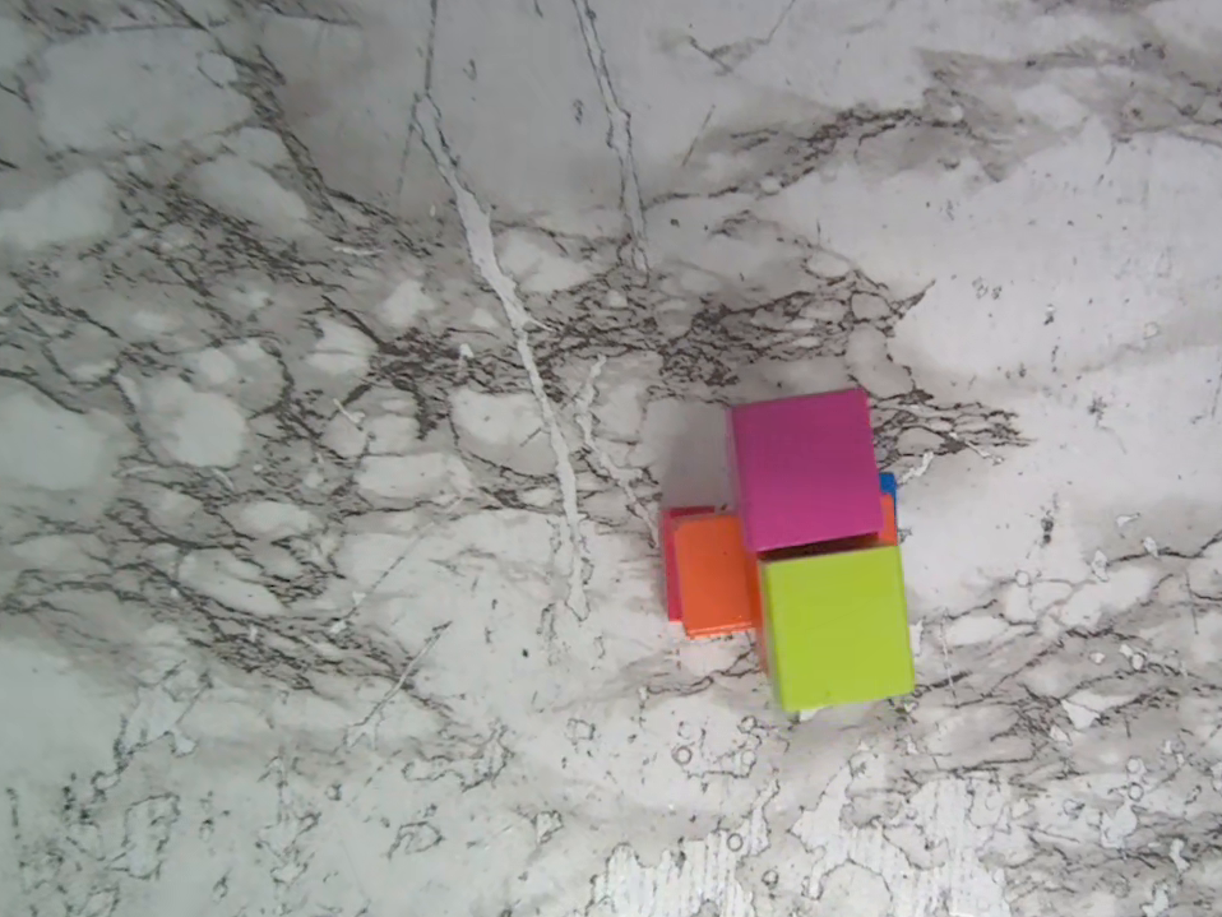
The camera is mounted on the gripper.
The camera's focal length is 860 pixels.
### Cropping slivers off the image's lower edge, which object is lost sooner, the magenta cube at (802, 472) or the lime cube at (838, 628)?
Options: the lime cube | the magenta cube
the lime cube

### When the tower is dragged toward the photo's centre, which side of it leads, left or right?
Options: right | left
left

